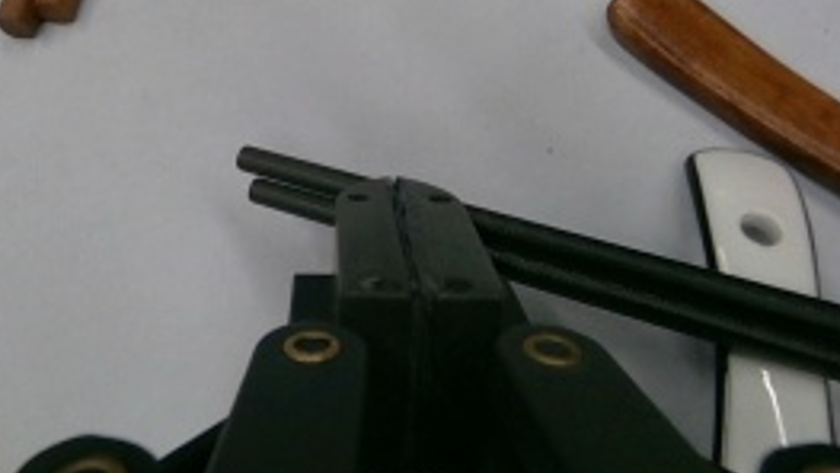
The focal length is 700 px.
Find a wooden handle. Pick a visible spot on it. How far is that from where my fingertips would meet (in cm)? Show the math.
Where the fingertips would meet: pixel (376, 222), depth ≈ 11.2 cm
Wooden handle: pixel (672, 30), depth ≈ 13.1 cm
Ahead = object depth − fingertip depth = 13.1 − 11.2 = 1.9 cm
Right of the fingertips ≈ 5.8 cm
Down from the fingertips ≈ -3.5 cm
Straight-line distance = √(ahead² + right² + down²) = √(1.9² + 5.8² + (-3.5)²) = 7.0 cm
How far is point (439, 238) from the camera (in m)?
0.08
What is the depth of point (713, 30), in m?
0.13
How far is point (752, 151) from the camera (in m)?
0.12
